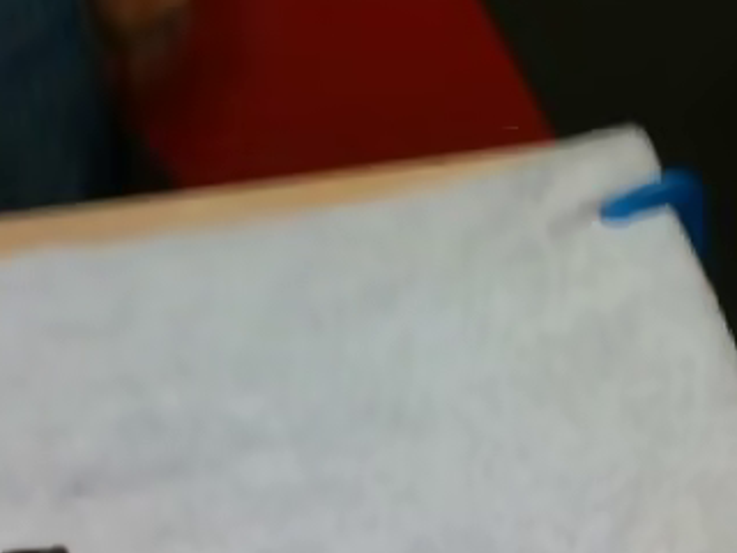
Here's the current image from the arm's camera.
How far back from the lens is the point at x=367, y=277?
708 mm.
For the log: distance between the point at x=90, y=259 and the point at x=374, y=40?
350 mm.
Let me know the depth of the point at x=521, y=261.
703 mm.
Is the point at x=166, y=429 or the point at x=312, y=118 the nearer one?
The point at x=166, y=429.
I'm wondering how far the point at x=521, y=261 is from the point at x=166, y=429.
196 mm.
Camera distance of the point at x=374, y=40?
1022 mm.
Please tell me the depth of the point at x=445, y=429 as seen from the camera.
610 mm.
